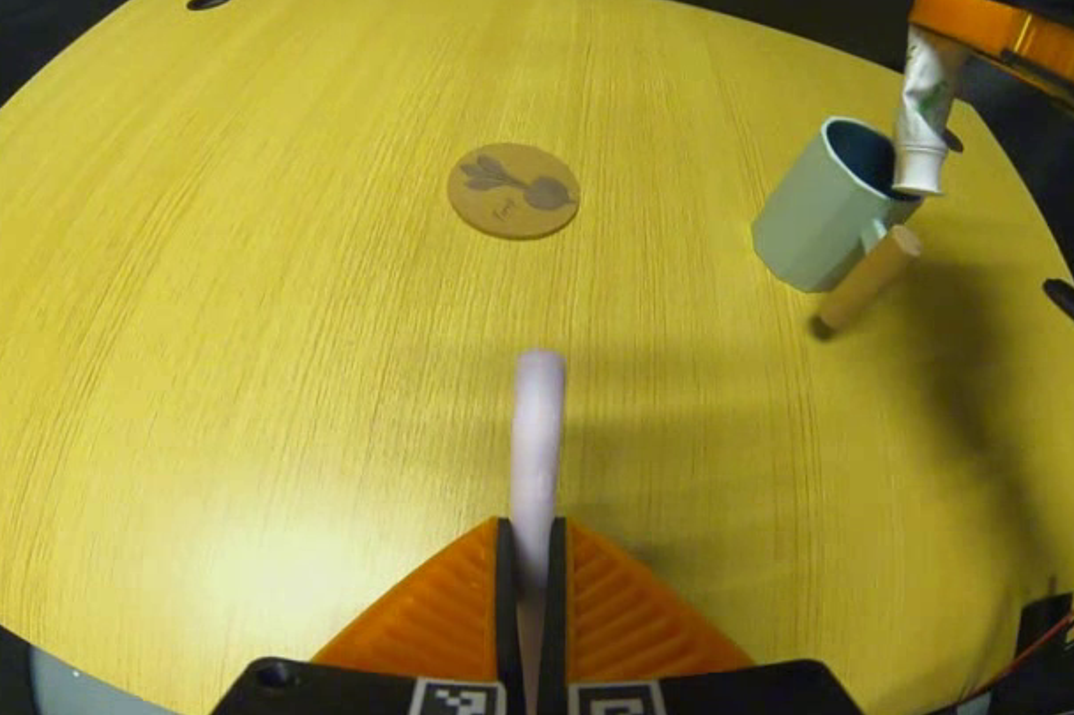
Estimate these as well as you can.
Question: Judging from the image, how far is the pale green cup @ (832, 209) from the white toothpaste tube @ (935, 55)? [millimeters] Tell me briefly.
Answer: roughly 125mm

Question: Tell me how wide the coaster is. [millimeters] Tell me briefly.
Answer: About 85mm, judging by the image.

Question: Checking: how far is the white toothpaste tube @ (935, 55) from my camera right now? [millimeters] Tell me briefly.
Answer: It's 189mm away.

